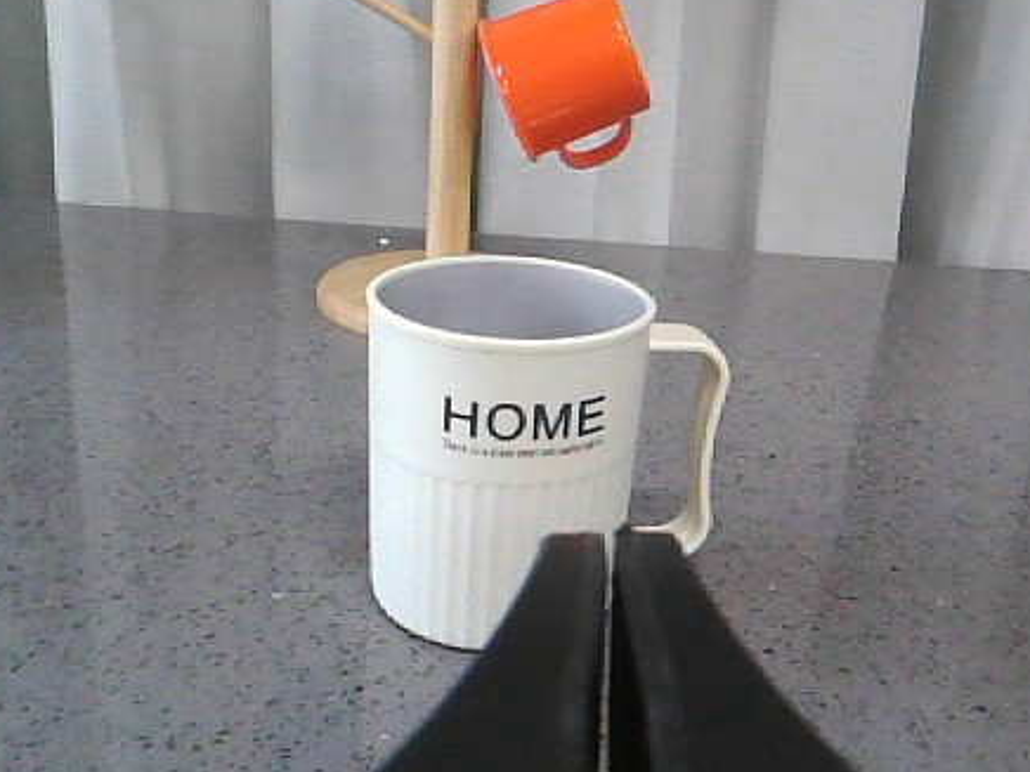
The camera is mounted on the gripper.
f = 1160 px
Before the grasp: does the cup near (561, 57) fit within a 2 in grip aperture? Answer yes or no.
no
